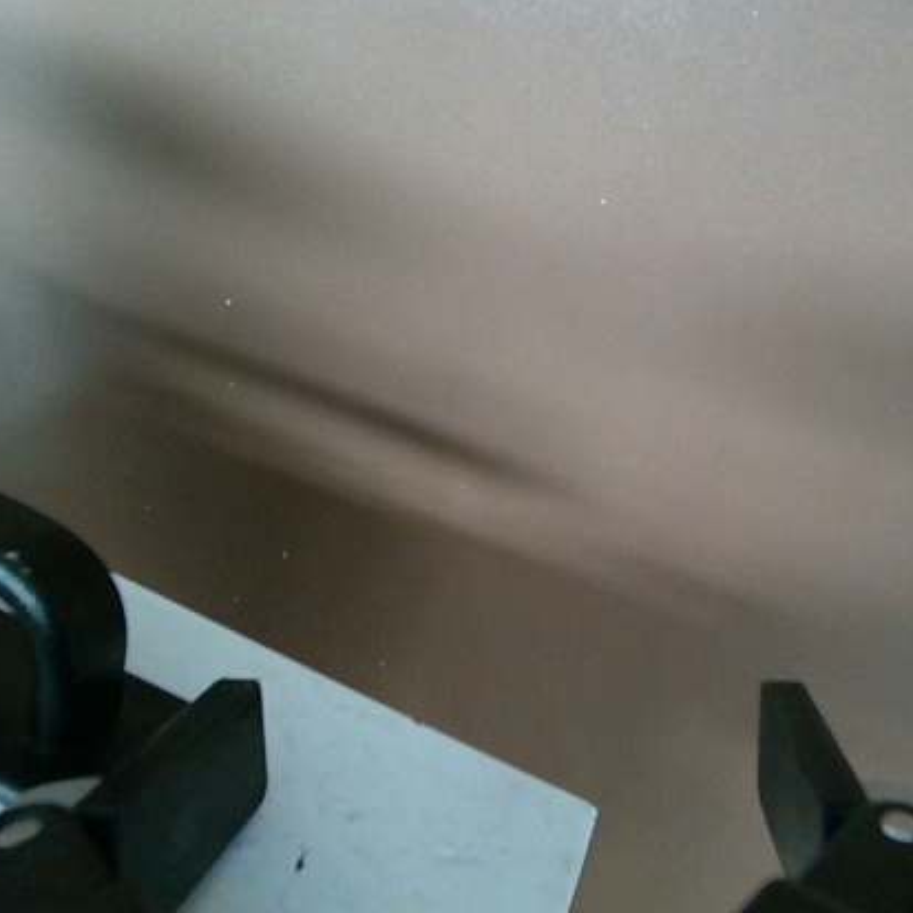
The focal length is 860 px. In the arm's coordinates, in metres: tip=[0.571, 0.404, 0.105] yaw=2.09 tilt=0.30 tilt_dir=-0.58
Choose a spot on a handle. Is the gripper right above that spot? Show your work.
Handle: pixel (23, 558)
Where the gripper would land: (625, 493)
Offset right in the image ≈ -0.067 m
Offset up in the image ≈ 0.040 m (measured parallel to the ground, though from here the point appears below the landing spot)
Image right, in the arm's axes = (cos(yaw), sin(yaw)) = (cos(2.09), sin(2.09)) = (-0.496, 0.868)
Image up, in the arm's axes = (-sin(yaw), cos(yaw)) = (-0.868, -0.496)
Move = offset right × image right + offset up × image up = -0.067 × (-0.496, 0.868) + 0.040 × (-0.868, -0.496) = (-0.001, -0.078) m
Target = tip + move = (0.571, 0.404) + (-0.001, -0.078) = (0.570, 0.326) m
Distance to move = √((-0.001)² + (-0.078)²) = 0.078 m
Lined up (within 0.02 m)? 0.078 ≥ 0.02, so no
